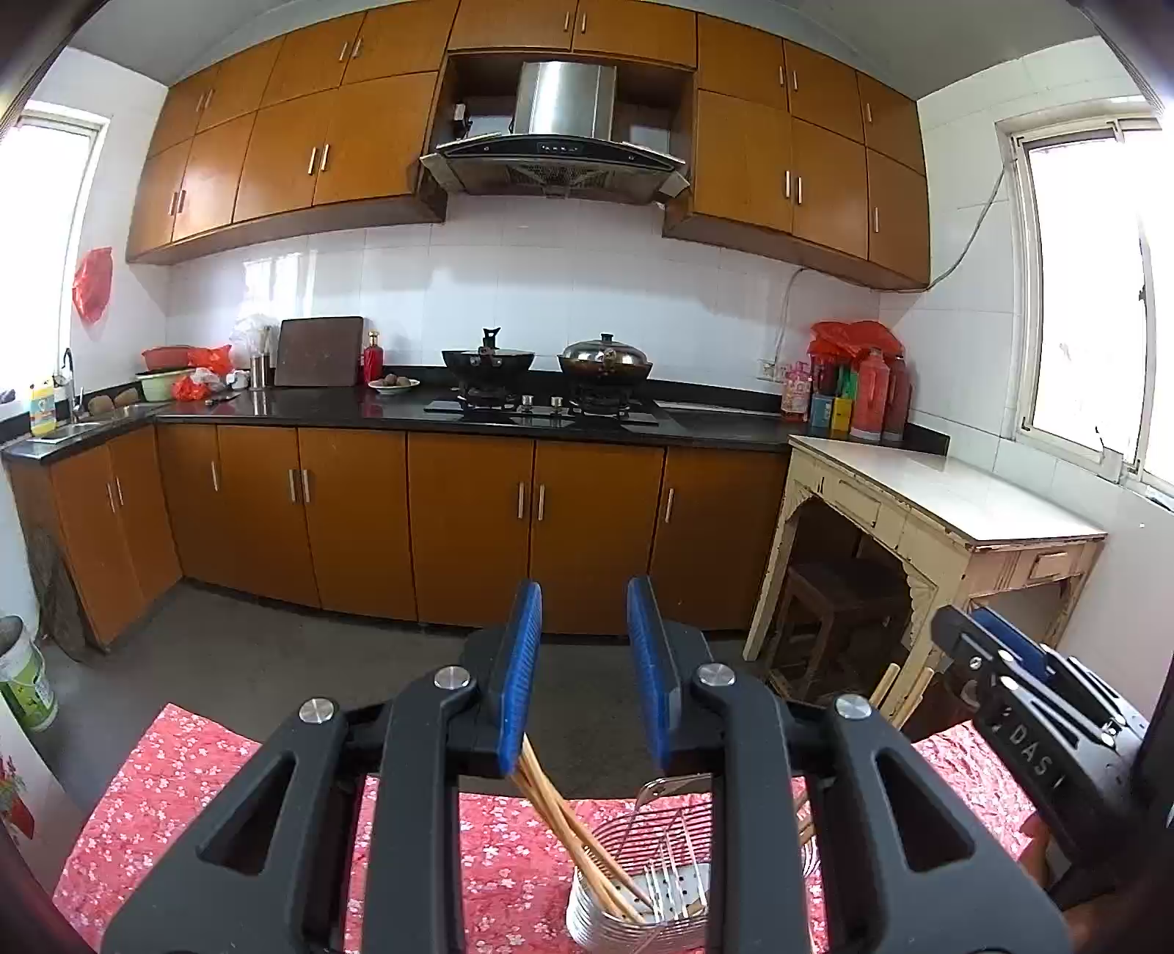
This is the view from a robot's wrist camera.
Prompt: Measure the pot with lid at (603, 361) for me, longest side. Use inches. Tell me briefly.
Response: 11.4in end to end.

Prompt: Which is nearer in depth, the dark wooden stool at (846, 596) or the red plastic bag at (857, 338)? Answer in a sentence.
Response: It looks like the dark wooden stool is nearer.

